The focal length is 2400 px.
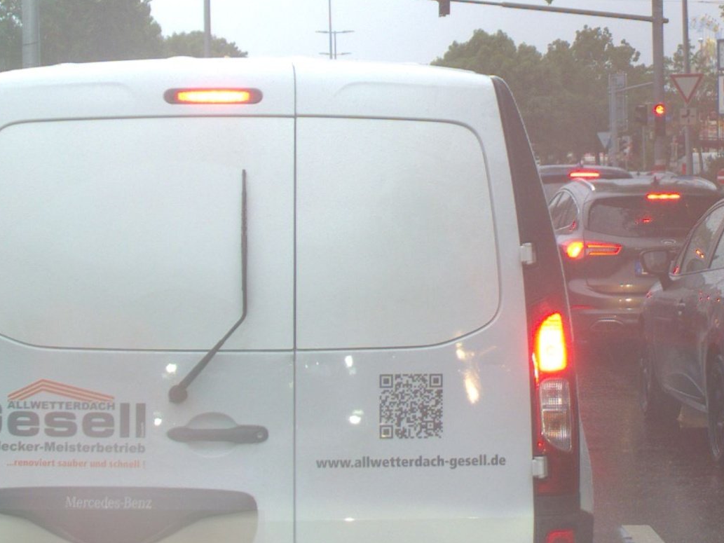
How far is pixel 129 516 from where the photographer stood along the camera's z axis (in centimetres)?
558

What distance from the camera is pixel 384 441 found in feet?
18.3

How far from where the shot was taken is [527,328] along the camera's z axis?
18.4 ft

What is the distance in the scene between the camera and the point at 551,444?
5.65 m

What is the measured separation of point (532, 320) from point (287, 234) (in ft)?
2.01

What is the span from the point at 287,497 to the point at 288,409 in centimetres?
20

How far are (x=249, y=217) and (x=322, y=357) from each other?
0.37 m

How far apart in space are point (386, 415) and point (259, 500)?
14.0 inches

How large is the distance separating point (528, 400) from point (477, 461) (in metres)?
0.19

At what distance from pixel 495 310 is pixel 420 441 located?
0.35 m

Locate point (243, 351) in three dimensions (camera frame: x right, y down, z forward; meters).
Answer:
(-0.27, 0.18, 5.52)

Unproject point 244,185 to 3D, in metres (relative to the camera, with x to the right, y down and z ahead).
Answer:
(-0.28, -0.20, 5.62)

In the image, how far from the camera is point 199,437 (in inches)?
221

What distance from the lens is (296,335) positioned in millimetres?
5575

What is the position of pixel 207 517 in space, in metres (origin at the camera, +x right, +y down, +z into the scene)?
(-0.36, 0.57, 5.58)

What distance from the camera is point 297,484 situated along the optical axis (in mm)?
5591

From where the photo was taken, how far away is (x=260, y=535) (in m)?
5.62

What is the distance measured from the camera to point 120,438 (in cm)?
562
